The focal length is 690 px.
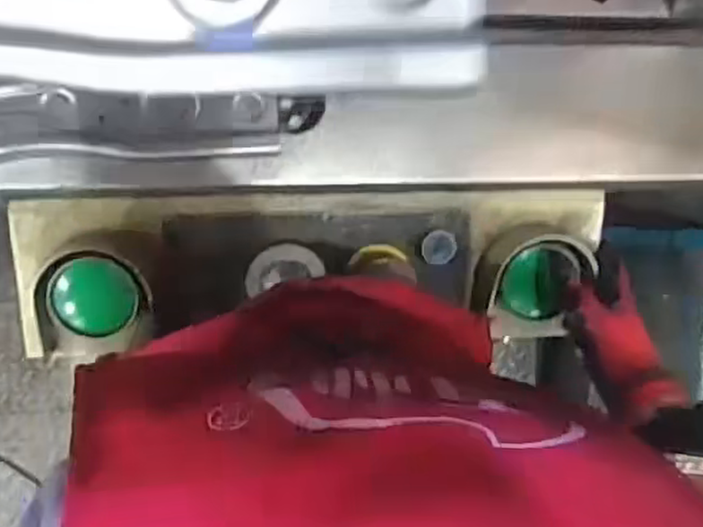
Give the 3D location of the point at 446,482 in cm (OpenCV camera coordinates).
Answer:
(3.1, 7.1, 22.6)

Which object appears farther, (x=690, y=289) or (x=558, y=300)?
(x=690, y=289)

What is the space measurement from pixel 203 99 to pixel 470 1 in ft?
1.101

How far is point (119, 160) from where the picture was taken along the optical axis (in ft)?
1.736

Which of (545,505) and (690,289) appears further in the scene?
(690,289)

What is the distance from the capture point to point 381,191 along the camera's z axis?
1.911 feet

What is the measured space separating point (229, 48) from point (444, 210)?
37.8 centimetres

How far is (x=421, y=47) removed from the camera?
9.06 inches

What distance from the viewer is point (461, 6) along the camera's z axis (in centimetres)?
22.3

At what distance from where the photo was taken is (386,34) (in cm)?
23.0

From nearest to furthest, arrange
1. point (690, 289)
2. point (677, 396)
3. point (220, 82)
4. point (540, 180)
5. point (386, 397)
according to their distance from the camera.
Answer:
point (220, 82) → point (386, 397) → point (677, 396) → point (540, 180) → point (690, 289)

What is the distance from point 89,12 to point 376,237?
14.92 inches

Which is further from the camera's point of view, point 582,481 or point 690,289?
point 690,289

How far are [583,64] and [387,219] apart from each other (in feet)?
0.809

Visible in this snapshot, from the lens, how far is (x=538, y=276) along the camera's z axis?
60.3cm

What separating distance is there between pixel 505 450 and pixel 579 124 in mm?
504

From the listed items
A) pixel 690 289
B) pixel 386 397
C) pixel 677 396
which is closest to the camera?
pixel 386 397

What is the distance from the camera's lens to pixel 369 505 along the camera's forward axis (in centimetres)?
21.3

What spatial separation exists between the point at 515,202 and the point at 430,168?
78 mm

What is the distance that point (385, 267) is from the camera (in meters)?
0.587

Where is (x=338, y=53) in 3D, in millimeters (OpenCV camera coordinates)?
(-4, -71, 233)

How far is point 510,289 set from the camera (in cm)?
62.2

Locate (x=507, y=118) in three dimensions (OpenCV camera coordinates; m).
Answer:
(0.125, -0.116, 0.563)
